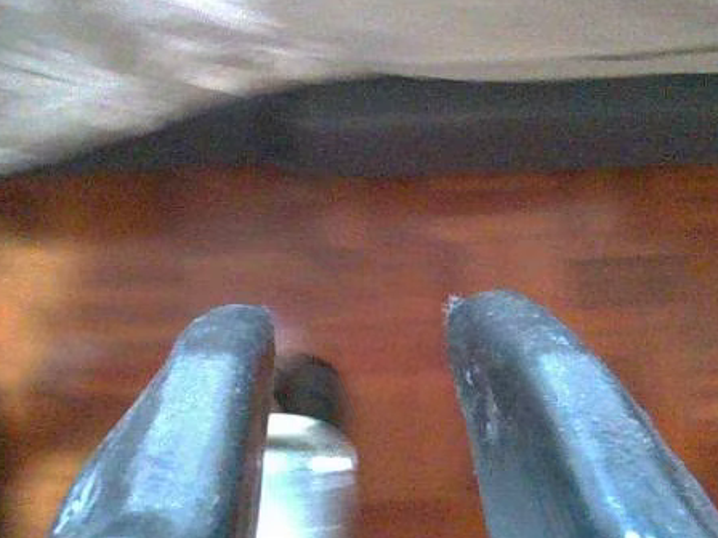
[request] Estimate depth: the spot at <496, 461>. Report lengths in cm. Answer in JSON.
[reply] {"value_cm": 7.8}
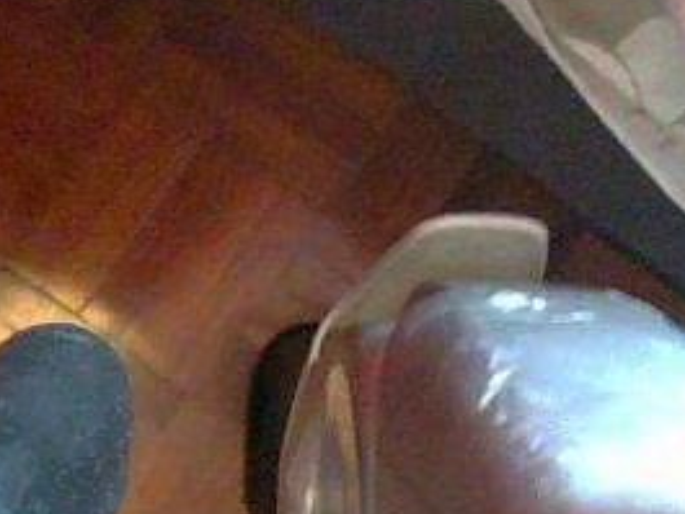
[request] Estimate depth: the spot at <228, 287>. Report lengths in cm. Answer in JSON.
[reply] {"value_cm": 59.0}
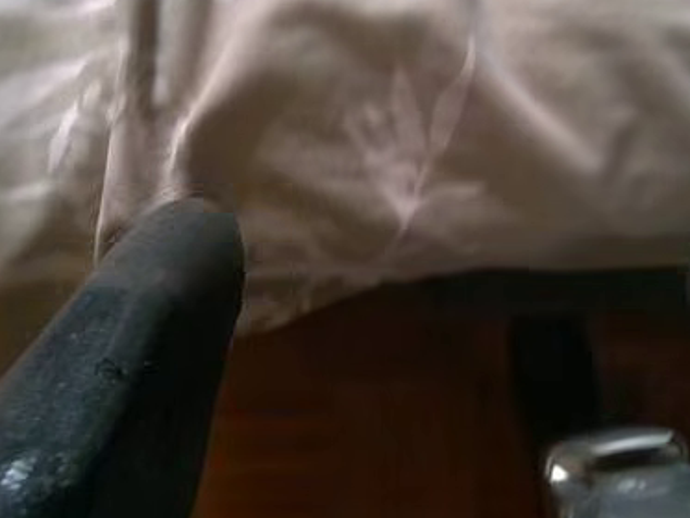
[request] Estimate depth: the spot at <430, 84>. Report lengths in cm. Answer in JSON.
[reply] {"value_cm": 24.1}
